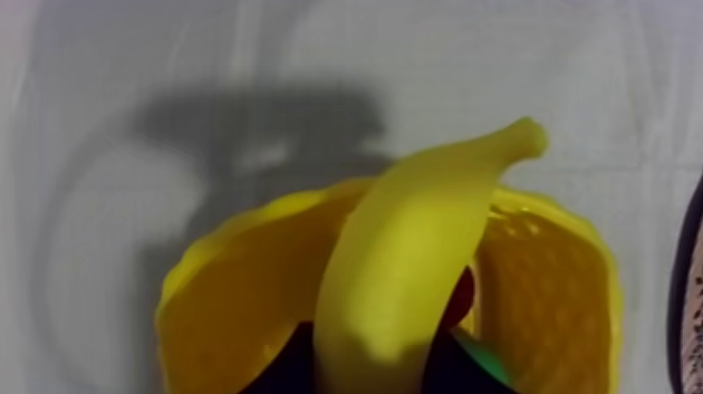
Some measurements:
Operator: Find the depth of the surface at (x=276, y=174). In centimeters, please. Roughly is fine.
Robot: 28 cm
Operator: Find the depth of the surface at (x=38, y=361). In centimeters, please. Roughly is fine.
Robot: 30 cm
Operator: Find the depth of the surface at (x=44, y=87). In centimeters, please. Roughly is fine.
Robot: 30 cm
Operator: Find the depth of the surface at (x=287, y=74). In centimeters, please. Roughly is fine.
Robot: 29 cm
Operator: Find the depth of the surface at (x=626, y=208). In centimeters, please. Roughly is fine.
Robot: 25 cm
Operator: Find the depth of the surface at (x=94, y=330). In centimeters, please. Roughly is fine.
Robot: 29 cm
